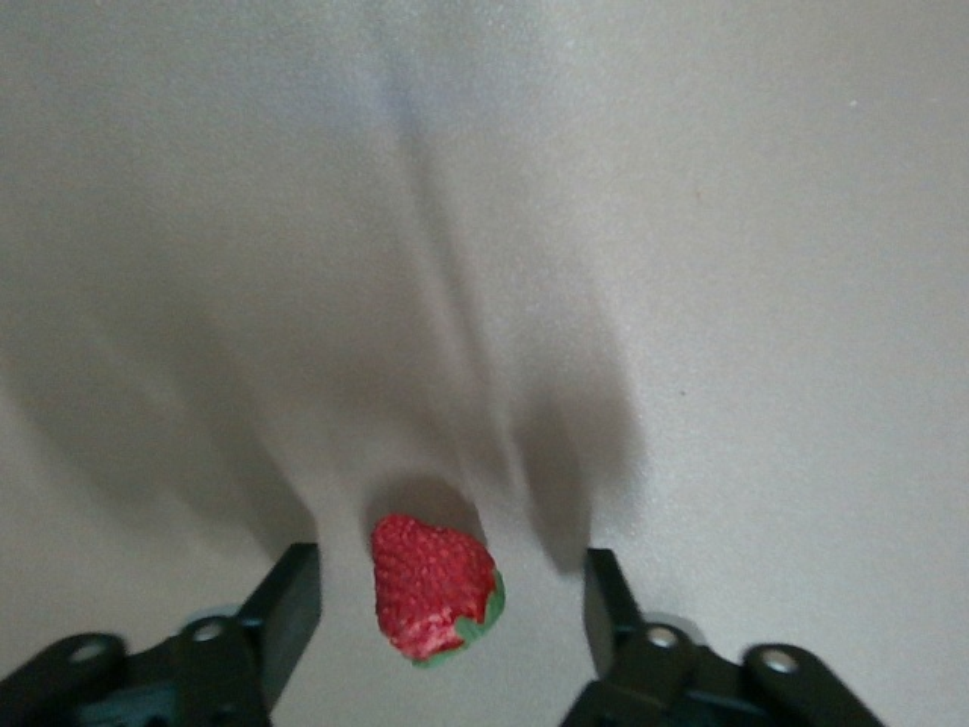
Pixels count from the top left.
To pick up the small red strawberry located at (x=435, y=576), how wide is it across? roughly 2.9 cm
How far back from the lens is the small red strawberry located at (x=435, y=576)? roughly 13.4 cm
